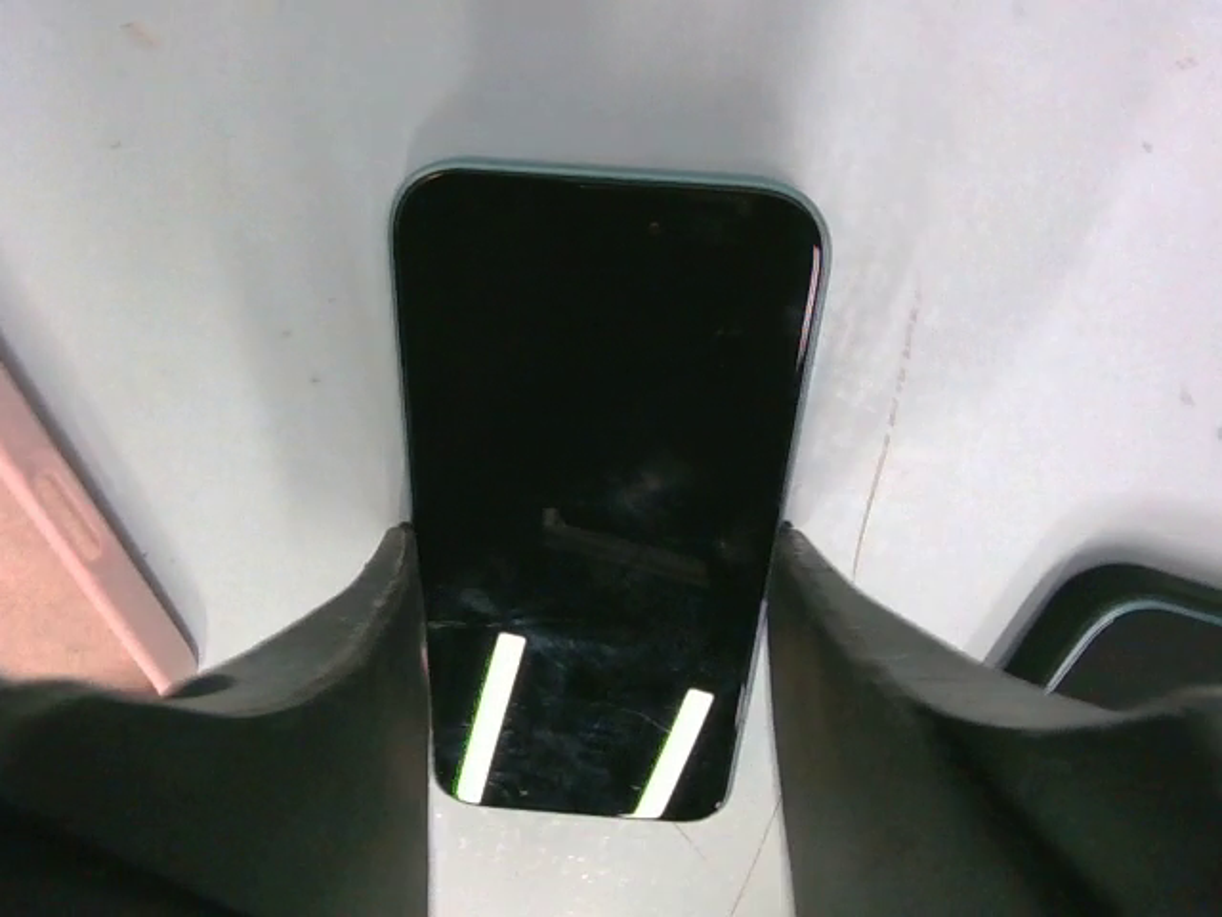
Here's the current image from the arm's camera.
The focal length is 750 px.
The teal phone measures 7.1 centimeters across.
The estimated depth of the teal phone from the camera is 12.9 centimeters.
